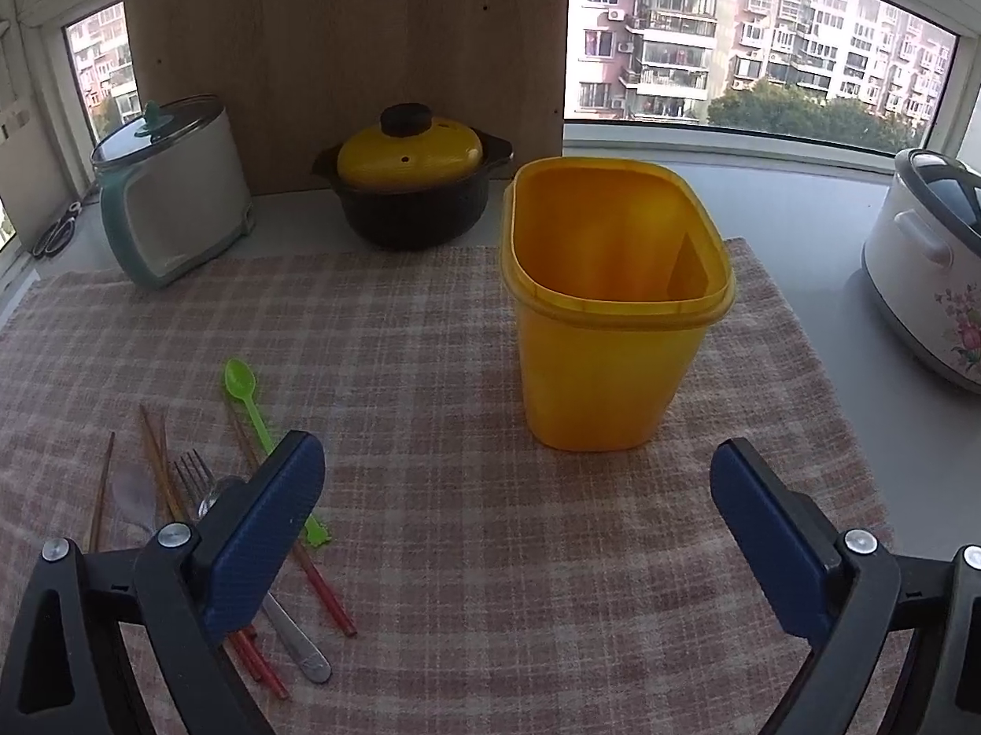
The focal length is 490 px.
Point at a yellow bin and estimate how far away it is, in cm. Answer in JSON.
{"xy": [609, 348], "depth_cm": 21.9}
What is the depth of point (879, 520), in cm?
24.0
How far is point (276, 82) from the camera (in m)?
0.47
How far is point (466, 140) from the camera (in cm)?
45.0
